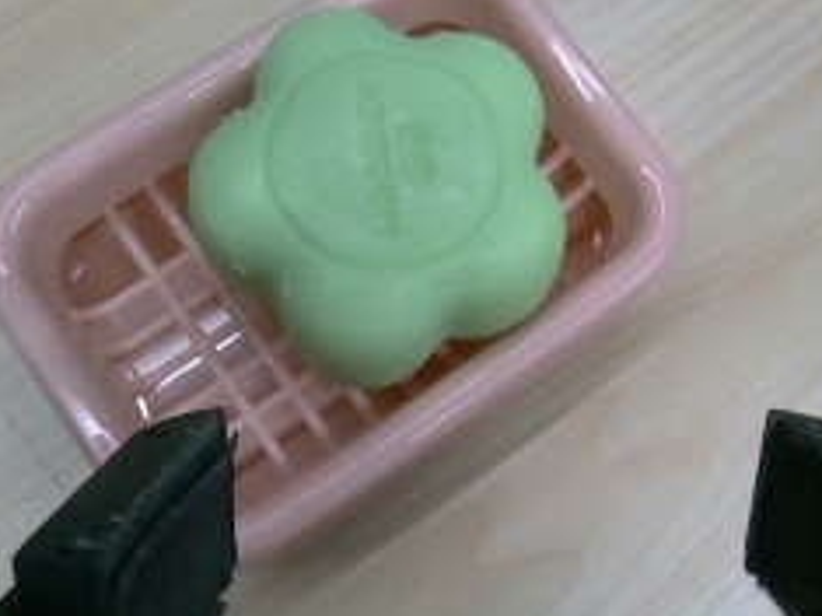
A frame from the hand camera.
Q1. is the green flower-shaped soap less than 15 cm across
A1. yes

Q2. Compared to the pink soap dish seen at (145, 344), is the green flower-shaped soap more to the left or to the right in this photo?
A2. right

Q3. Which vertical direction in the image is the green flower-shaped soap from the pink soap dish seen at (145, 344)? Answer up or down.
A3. up

